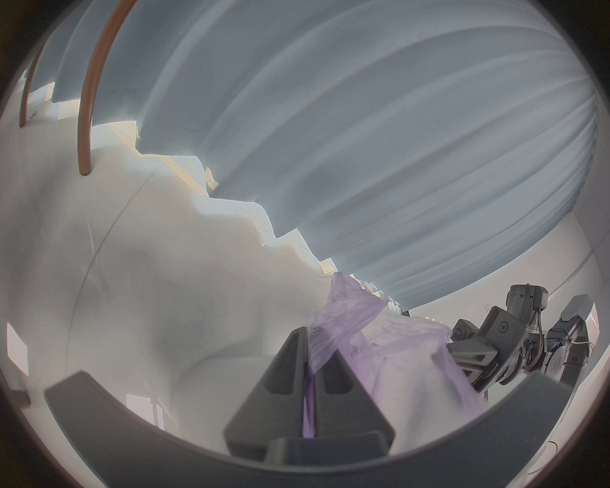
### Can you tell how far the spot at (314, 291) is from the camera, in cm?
about 58.7 cm

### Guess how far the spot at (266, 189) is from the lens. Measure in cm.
about 44.5 cm

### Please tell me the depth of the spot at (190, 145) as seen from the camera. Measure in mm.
about 307 mm

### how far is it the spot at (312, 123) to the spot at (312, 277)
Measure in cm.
about 49.7 cm

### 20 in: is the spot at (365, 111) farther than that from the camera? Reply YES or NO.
NO

